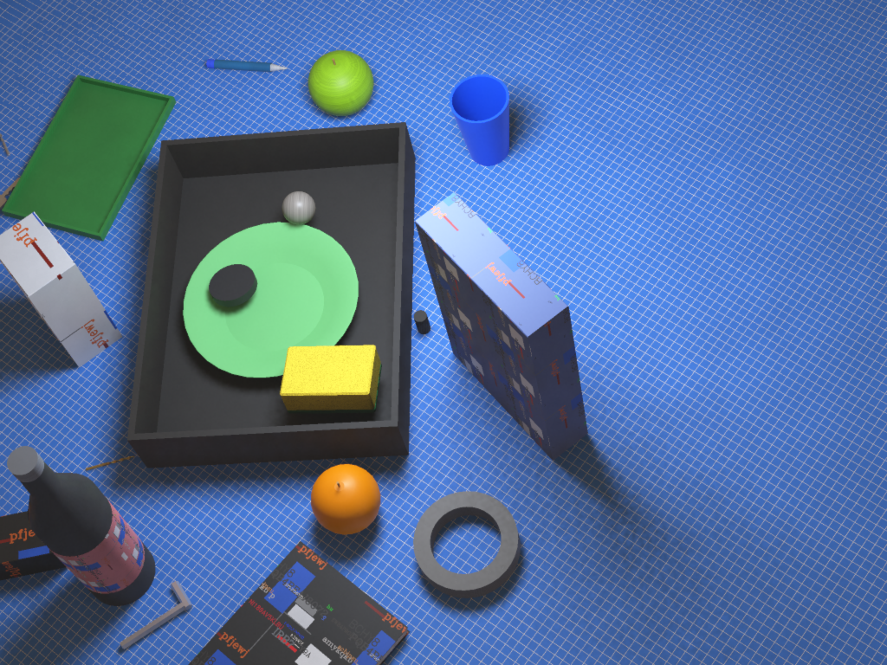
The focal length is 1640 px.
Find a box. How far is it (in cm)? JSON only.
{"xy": [56, 289], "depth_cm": 181.3}
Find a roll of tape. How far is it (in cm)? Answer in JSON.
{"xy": [453, 511], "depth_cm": 176.0}
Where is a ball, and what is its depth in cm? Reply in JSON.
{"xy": [298, 208], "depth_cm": 193.3}
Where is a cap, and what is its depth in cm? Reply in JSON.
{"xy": [422, 322], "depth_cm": 186.8}
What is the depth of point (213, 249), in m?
1.958
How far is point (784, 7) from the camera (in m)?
2.045
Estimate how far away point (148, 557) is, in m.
1.778
